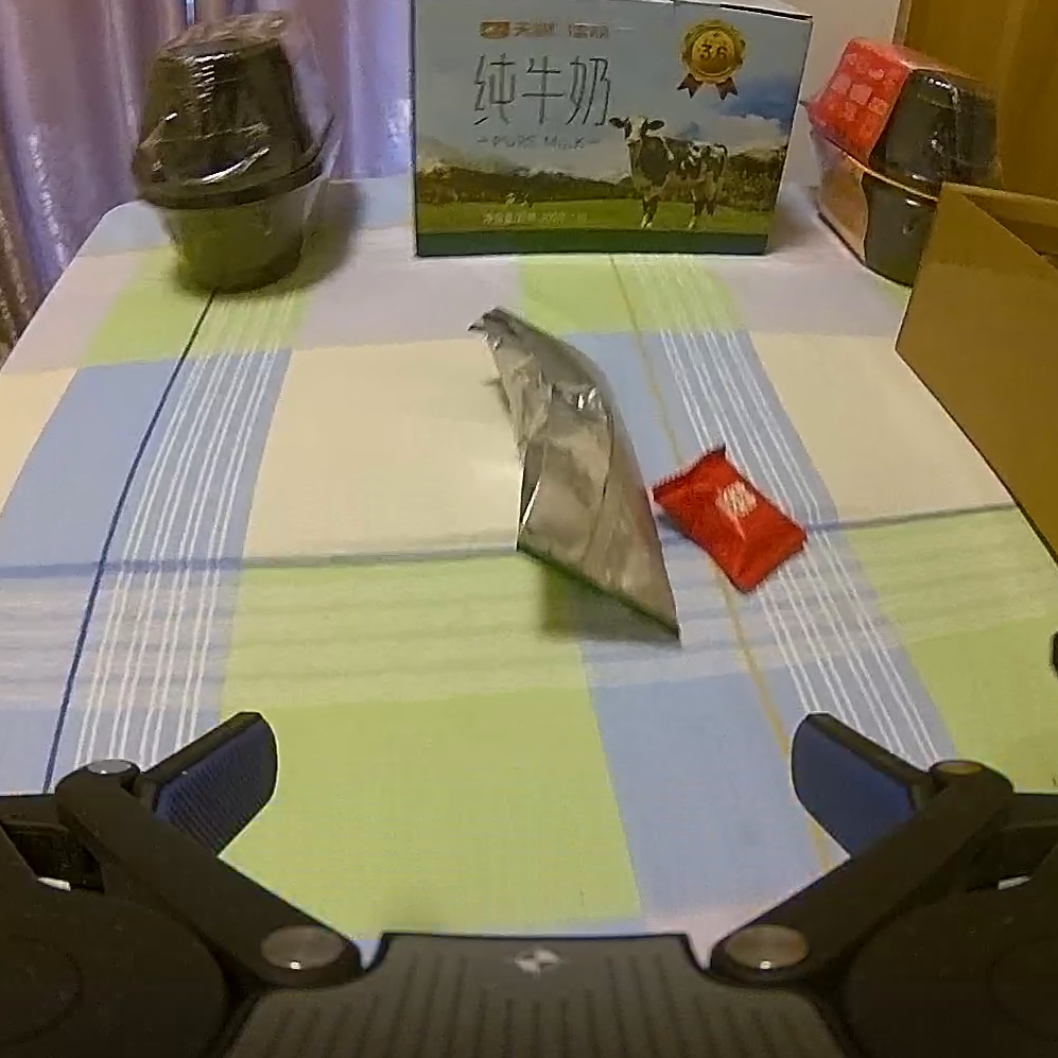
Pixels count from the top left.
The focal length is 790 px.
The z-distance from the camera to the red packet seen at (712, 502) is 36.2 cm.
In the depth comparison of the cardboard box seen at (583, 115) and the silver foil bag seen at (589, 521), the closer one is the silver foil bag.
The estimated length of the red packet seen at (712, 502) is 6.2 cm.
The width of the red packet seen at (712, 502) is 3.7 cm.
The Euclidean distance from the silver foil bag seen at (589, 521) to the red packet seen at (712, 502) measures 8.1 cm.
